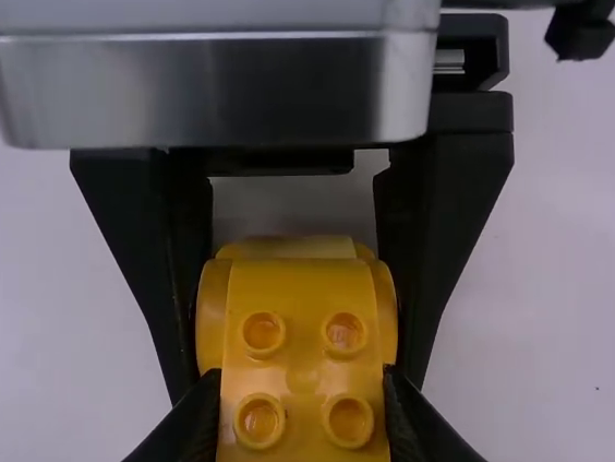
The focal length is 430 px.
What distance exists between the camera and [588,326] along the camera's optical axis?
147 millimetres

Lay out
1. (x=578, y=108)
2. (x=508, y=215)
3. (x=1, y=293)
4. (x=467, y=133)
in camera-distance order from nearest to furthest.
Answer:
(x=467, y=133), (x=1, y=293), (x=508, y=215), (x=578, y=108)

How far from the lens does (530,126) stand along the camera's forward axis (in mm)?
188

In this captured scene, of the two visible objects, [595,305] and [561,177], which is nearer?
[595,305]

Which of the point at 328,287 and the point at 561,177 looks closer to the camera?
the point at 328,287

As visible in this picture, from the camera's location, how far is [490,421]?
13.2 cm

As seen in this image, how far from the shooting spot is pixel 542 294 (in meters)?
0.15

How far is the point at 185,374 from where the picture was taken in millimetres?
109

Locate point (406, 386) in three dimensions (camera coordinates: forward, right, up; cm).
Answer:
(8.0, 1.9, -2.9)

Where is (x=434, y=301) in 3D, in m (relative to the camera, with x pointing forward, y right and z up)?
(0.105, 0.031, -0.017)

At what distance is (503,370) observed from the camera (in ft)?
0.46

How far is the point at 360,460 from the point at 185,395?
34 millimetres

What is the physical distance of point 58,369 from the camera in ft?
0.43

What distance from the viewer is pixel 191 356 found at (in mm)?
108

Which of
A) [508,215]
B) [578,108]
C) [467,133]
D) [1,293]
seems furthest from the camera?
[578,108]

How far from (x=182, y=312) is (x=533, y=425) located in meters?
0.11

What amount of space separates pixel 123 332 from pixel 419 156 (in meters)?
0.11

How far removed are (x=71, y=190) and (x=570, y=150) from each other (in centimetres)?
20.5

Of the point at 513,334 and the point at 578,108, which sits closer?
the point at 513,334

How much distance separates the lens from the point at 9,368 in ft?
0.43

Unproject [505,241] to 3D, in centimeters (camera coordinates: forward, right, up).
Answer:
(16.1, 7.4, -0.4)

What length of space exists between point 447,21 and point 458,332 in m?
0.10

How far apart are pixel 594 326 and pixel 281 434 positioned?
0.411 feet
